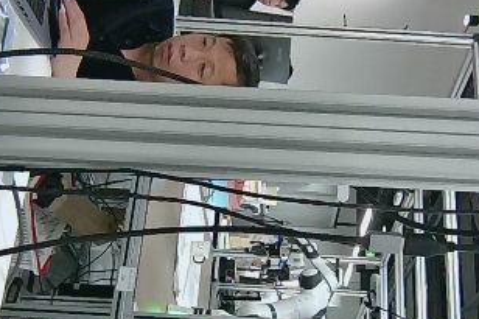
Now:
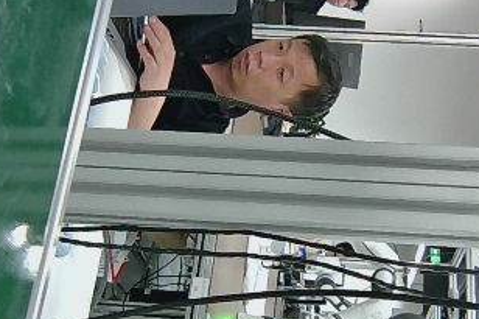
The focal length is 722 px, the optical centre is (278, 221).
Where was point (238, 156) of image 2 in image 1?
[120, 100]
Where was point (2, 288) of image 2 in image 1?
out of view
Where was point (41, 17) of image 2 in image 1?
out of view
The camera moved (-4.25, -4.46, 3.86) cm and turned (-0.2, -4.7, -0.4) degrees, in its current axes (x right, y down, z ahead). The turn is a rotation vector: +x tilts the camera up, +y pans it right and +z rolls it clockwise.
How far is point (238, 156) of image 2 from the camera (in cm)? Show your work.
Match in image 1: (120, 100)
Lens distortion: small
With the camera's turn undone = (120, 100) rotated by (0.2, 4.7, 0.4) degrees = (182, 98)
Disparity in y = 98 - 156 = -58 px
Pixels from centre = 98 - 221 = -123 px
Depth = (focal length × move down - pixels from centre × move ahead) / disparity = (722 × (-4.46) - (-123) × 3.86) / (-58) = (-3220.12 - (-474.78)) / (-58) = -2745.34 / (-58) = 47.3 cm
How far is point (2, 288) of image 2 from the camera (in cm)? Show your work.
Match in image 1: out of view, so can't triangulate
Estimated depth ≈ 26.1 cm
